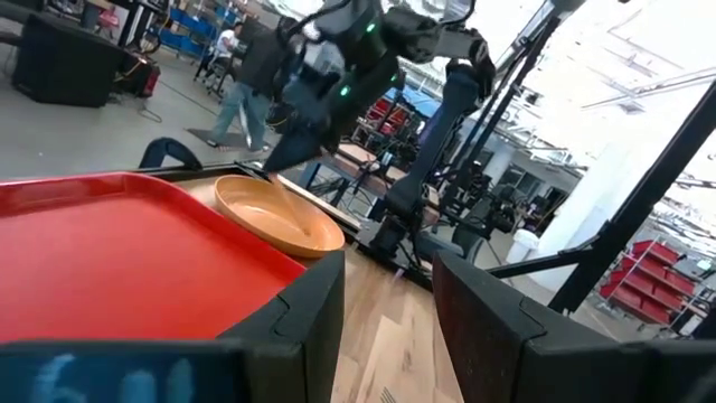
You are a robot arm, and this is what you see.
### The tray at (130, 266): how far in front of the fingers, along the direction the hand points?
About 231 millimeters

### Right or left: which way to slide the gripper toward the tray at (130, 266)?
Left

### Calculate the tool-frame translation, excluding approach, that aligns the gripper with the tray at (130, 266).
Left 250 millimeters; down 133 millimeters

